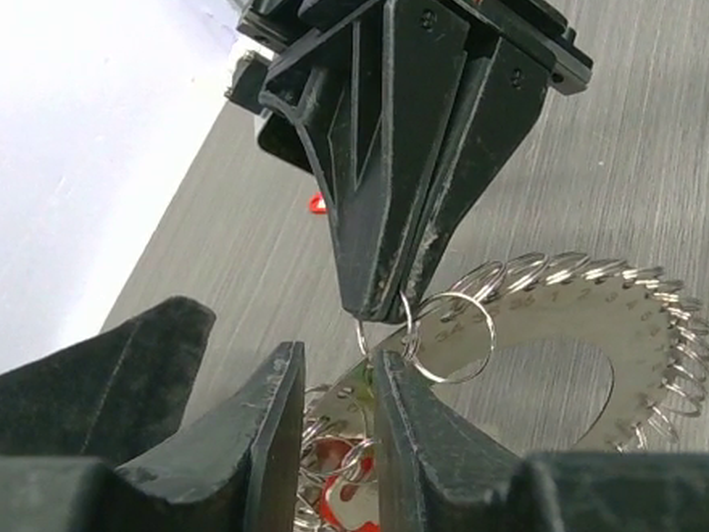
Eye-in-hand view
| range the spot at (219, 152) to the spot at (390, 89) (cm) | 57.2 |
| the spot at (650, 2) minus the spot at (168, 324) depth (cm) | 8.5 |
| front-most of the spot at (219, 152), the spot at (12, 134) | spot at (12, 134) |
| depth at the spot at (86, 392) (cm) | 33.0 |
| the spot at (86, 392) distance from the spot at (12, 134) (cm) | 36.6 |
